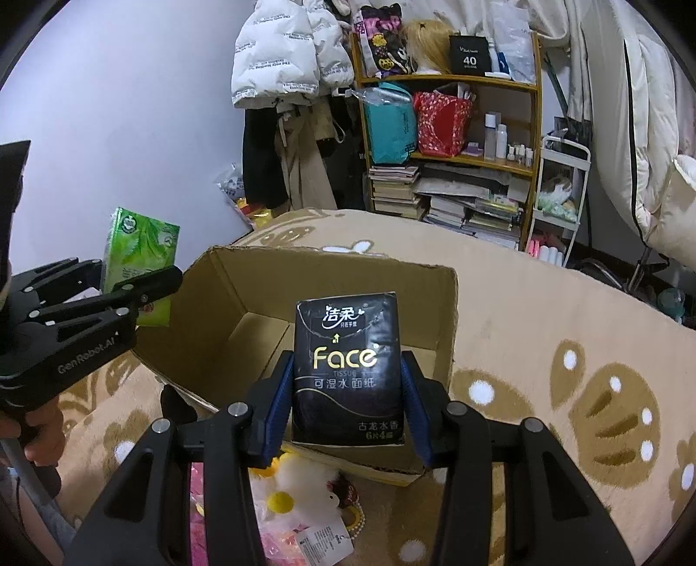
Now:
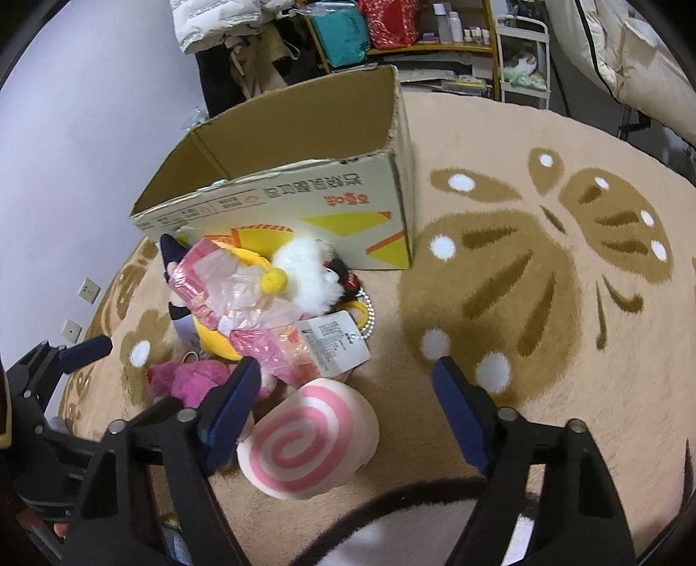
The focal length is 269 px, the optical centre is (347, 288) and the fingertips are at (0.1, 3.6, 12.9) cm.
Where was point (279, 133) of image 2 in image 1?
[307, 292]
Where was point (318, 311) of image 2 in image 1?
[315, 522]
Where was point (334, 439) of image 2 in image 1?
out of view
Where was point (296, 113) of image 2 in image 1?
[330, 282]
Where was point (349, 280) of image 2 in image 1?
[348, 497]
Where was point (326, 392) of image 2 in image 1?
out of view
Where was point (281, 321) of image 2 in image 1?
[281, 528]
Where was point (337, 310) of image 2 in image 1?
[332, 518]
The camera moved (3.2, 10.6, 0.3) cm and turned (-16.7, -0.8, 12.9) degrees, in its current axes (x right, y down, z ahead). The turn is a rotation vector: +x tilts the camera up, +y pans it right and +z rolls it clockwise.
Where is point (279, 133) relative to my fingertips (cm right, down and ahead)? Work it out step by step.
In image 1: (307, 292)
Lens distortion: too large to triangulate
Depth ≈ 25.1 cm
Right of the camera ≈ -7.5 cm
Down from the camera ≈ -16.9 cm
Offset = (right, down, depth) − fingertips = (-7.5, -16.9, 25.1) − (0.1, 3.6, 12.9) = (-7.6, -20.5, 12.2) cm
Would closing now pinch that exact spot? no
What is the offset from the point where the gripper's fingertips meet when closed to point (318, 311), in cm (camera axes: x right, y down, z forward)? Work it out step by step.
In image 1: (315, 522)
Lens distortion: too large to triangulate
Depth ≈ 17.1 cm
Right of the camera = (x − centre x) × depth ÷ focal length = (318 − 347) × 17.1 ÷ 269 = -1.8 cm
Down from the camera = (y − centre y) × depth ÷ focal length = (311 − 288) × 17.1 ÷ 269 = 1.5 cm
Offset = (right, down, depth) − fingertips = (-1.8, 1.5, 17.1) − (0.1, 3.6, 12.9) = (-1.9, -2.1, 4.2) cm
Would closing now pinch that exact spot? no
